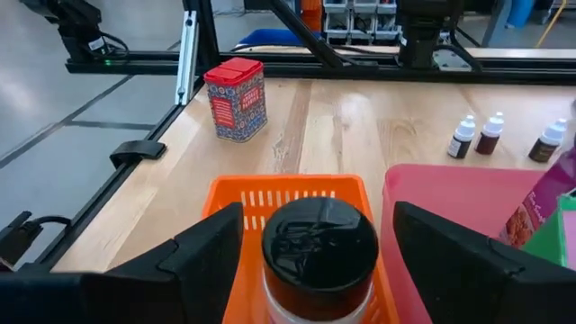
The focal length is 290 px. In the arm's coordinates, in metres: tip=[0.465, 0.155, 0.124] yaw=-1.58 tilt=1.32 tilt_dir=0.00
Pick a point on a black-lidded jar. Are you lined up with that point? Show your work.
Black-lidded jar: pixel (320, 249)
Going straight down, the gripper lands at: (318, 213)
Error right in the image ≈ 0.000 m
Error up in the image ≈ -0.015 m
Image right, in the arm's axes = (cos(yaw), sin(yaw)) = (cos(-1.58), sin(-1.58)) = (-0.009, -1.000)
Image up, in the arm's axes = (-sin(yaw), cos(yaw)) = (1.000, -0.009)
Move = error right × image right + error up × image up = 0.000 × (-0.009, -1.000) + (-0.015) × (1.000, -0.009) = (-0.015, 0.000) m
New position = tip + move = (0.465, 0.155) + (-0.015, 0.000) = (0.450, 0.155) m
Distance to move = √((-0.015)² + 0.000²) = 0.015 m
Lined up (within 0.02 m)? 0.015 < 0.02, so yes
